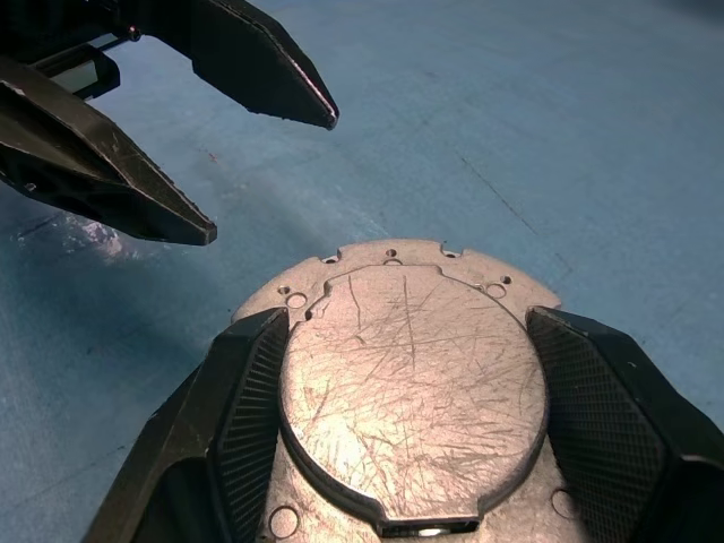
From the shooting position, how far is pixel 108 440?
123mm

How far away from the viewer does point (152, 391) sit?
0.132 metres

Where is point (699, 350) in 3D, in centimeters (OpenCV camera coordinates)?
(11.6, 2.6, 15.0)

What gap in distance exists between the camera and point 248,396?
0.074 m

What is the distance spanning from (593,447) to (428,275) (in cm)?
5.1

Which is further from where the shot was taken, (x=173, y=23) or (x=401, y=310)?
(x=173, y=23)

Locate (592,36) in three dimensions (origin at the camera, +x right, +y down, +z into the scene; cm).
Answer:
(16.2, -16.3, 30.6)

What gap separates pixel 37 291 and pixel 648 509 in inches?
7.03

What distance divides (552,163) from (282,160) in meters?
0.126

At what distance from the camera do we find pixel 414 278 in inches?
4.33

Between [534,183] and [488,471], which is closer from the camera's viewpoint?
[488,471]

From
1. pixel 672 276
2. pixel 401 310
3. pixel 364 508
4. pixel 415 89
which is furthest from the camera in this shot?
pixel 415 89

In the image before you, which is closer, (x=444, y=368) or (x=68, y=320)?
(x=444, y=368)

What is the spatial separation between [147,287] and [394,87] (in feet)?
0.560

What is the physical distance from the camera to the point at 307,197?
0.625 feet

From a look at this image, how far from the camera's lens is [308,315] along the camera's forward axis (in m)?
0.104

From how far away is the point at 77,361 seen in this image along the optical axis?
0.137 meters

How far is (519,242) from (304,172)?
0.097m

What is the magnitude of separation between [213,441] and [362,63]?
0.829 feet

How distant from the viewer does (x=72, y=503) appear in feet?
0.369

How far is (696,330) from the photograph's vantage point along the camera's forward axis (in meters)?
0.155

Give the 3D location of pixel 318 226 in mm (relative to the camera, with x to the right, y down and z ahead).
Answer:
(-15, -18, 179)

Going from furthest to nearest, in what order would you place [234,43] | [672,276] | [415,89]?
[415,89] → [672,276] → [234,43]
